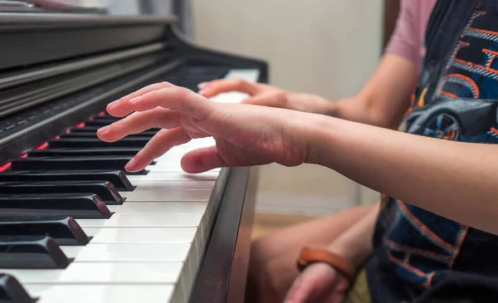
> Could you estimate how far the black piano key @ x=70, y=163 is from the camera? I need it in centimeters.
Around 54.9 cm
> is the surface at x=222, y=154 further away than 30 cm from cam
Yes
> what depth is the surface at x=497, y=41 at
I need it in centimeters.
Around 57.7 cm
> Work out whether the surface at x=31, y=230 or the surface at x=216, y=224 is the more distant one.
The surface at x=216, y=224
